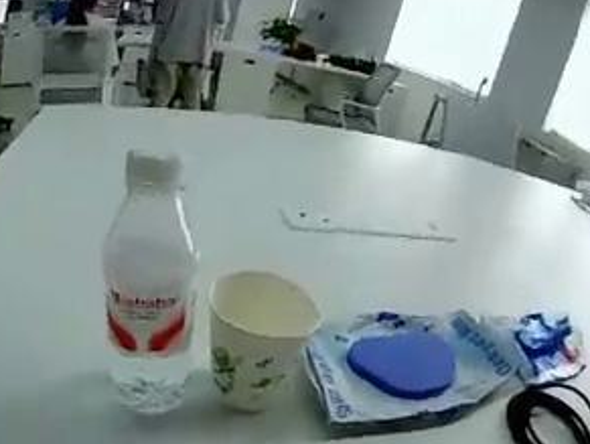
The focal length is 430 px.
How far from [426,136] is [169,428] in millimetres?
3499

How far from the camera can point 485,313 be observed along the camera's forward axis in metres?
0.480

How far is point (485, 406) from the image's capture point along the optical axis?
0.334m

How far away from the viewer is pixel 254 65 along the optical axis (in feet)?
10.485

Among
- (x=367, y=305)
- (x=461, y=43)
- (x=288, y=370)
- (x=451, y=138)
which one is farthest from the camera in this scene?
(x=461, y=43)

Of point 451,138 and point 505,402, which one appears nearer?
point 505,402

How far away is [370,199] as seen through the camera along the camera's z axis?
71.9 cm

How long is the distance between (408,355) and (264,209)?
304 mm

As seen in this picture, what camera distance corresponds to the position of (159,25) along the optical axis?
2488 millimetres

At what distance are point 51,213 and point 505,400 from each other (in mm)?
548

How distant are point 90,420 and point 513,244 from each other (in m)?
0.738

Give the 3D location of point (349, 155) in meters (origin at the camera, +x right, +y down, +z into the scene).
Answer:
(0.120, -0.152, 0.947)

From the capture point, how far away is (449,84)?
3657 millimetres

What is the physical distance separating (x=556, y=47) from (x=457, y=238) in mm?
2889

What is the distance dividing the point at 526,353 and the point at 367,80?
3.343 meters

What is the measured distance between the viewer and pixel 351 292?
1.477 feet

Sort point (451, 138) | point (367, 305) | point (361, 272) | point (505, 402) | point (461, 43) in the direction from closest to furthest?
point (505, 402) < point (367, 305) < point (361, 272) < point (451, 138) < point (461, 43)

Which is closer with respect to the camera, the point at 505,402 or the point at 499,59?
the point at 505,402

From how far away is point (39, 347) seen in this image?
286 mm

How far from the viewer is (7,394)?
23.8 centimetres

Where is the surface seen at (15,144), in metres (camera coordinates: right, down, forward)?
(-0.510, -0.169, 0.662)

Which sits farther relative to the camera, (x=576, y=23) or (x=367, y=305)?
(x=576, y=23)

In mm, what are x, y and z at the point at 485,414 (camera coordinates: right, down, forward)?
(171, 165, 324)
